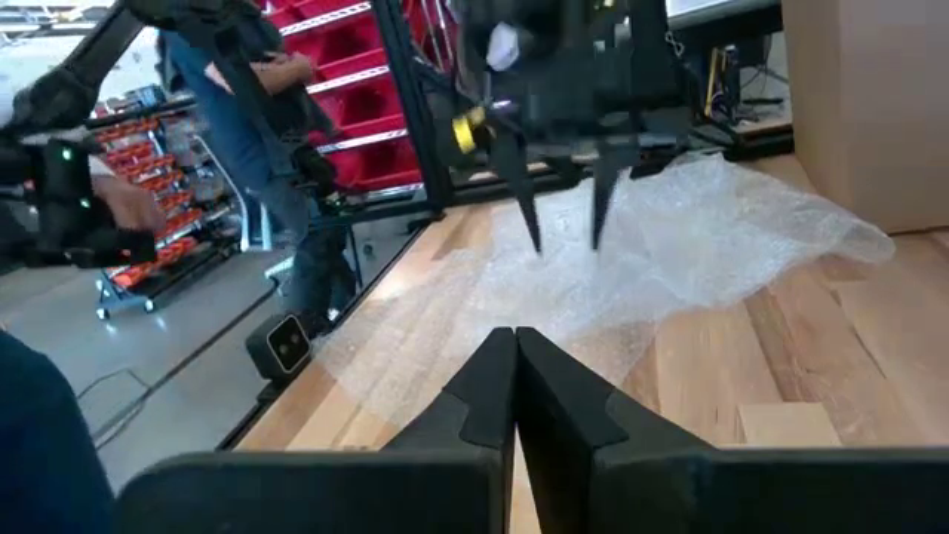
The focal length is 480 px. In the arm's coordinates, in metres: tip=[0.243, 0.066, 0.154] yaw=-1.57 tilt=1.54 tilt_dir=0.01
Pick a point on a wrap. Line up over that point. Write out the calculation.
Wrap: pixel (697, 236)
Spot straight below the gripper: below the image
Error right in the image ≈ 0.185 m
Error up in the image ≈ 0.366 m
Image right, in the arm's axes = (cos(yaw), sin(yaw)) = (cos(-1.57), sin(-1.57)) = (0.001, -1.000)
Image up, in the arm's axes = (-sin(yaw), cos(yaw)) = (1.000, 0.001)
Move = error right × image right + error up × image up = 0.185 × (0.001, -1.000) + 0.366 × (1.000, 0.001) = (0.366, -0.185) m
Goal = tip + move = (0.243, 0.066) + (0.366, -0.185) = (0.609, -0.119) m
Distance to move = √(0.366² + (-0.185)²) = 0.410 m
Lined up already (within 0.02 m)? 0.410 ≥ 0.02, so no
